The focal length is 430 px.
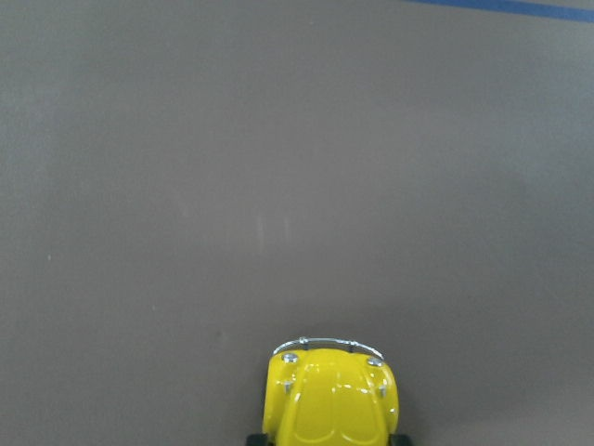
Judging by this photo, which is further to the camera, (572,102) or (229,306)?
(572,102)

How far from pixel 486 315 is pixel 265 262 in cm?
10.1

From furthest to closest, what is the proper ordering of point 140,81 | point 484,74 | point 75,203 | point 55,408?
point 484,74
point 140,81
point 75,203
point 55,408

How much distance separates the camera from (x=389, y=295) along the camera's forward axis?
7.47 inches

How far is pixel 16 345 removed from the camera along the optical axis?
0.541ft

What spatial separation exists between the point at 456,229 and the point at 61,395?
181mm

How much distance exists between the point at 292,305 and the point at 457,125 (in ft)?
0.42

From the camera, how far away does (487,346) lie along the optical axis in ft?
0.61

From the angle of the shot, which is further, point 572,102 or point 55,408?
point 572,102

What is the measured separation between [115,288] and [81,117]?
0.276 feet

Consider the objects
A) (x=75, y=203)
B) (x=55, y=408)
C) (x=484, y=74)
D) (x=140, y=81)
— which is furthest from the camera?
(x=484, y=74)

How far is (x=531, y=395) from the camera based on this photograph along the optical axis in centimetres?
18.2

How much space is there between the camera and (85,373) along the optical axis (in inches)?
6.49

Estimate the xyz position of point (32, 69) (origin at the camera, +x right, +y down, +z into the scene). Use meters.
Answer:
(-0.127, -0.075, 0.206)

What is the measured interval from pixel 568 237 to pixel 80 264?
0.23m

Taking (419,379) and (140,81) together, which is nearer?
(419,379)

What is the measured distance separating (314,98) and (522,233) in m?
0.12

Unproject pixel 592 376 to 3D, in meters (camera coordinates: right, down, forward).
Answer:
(0.130, 0.067, 0.188)

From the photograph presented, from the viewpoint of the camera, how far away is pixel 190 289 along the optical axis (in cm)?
18.0

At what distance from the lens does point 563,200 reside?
0.713ft

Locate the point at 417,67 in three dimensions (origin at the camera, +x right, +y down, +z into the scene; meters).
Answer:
(0.066, -0.086, 0.235)

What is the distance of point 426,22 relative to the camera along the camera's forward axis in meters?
0.25

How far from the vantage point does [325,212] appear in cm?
19.9
